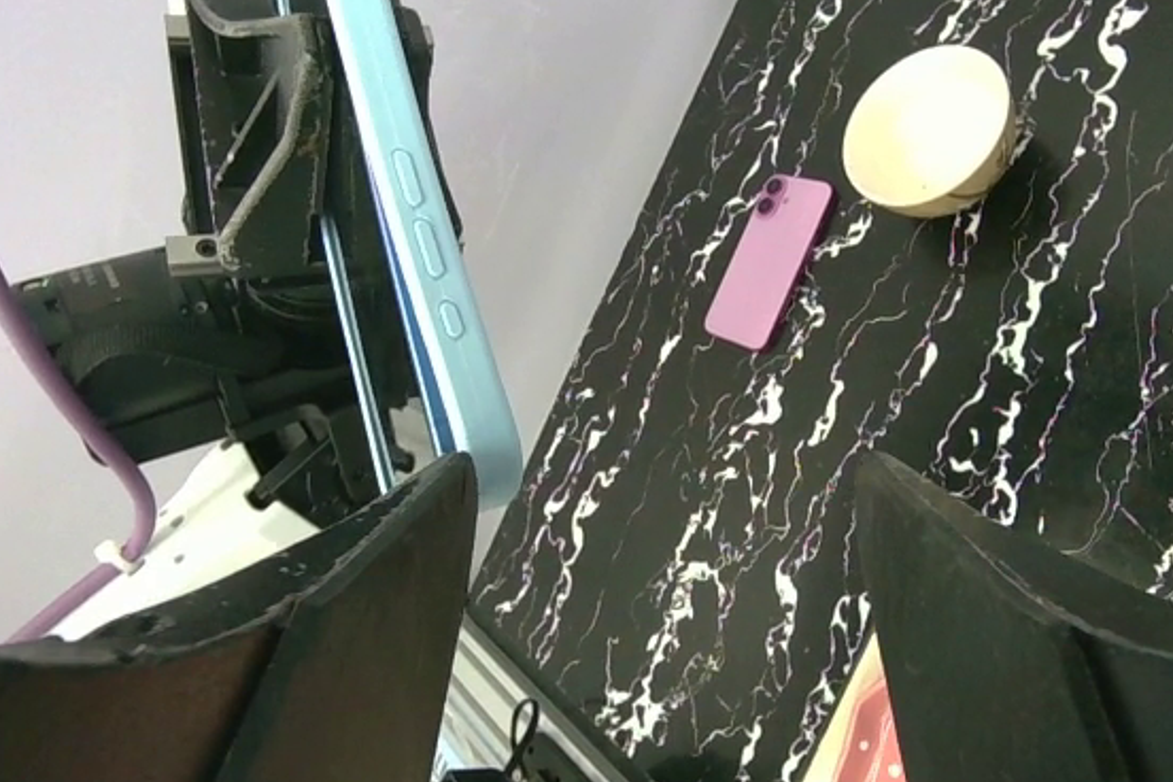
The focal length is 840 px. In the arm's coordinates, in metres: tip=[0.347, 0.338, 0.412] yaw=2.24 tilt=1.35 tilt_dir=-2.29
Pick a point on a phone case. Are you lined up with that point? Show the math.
Phone case: pixel (466, 406)
Spot straight below the gripper: (1163, 637)
Error right in the image ≈ -0.020 m
Error up in the image ≈ 0.009 m
Image right, in the arm's axes = (cos(yaw), sin(yaw)) = (cos(2.24), sin(2.24)) = (-0.620, 0.784)
Image up, in the arm's axes = (-sin(yaw), cos(yaw)) = (-0.784, -0.620)
Move = error right × image right + error up × image up = -0.020 × (-0.620, 0.784) + 0.009 × (-0.784, -0.620) = (0.005, -0.021) m
Goal = tip + move = (0.347, 0.338) + (0.005, -0.021) = (0.352, 0.317) m
Length of the move = √(0.005² + (-0.021)²) = 0.022 m
Lined up (within 0.02 m)? 0.022 ≥ 0.02, so no
